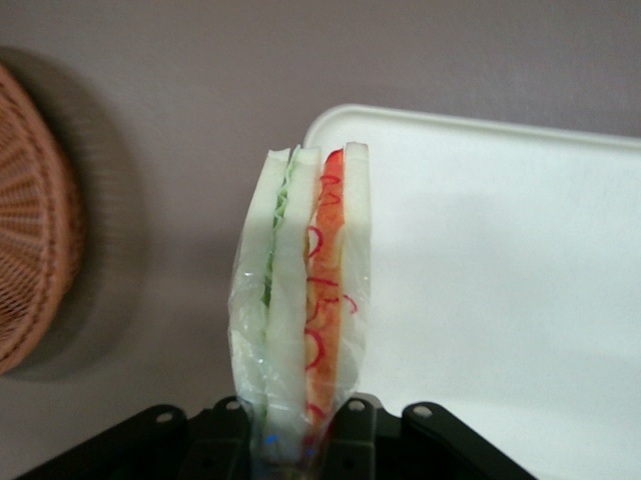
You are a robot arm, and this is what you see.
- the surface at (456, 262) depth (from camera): 27.6cm.
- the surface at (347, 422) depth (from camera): 10.8cm.
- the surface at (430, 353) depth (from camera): 28.9cm.
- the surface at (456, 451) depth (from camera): 9.1cm.
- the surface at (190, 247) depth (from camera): 31.7cm.
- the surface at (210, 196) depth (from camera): 30.8cm.
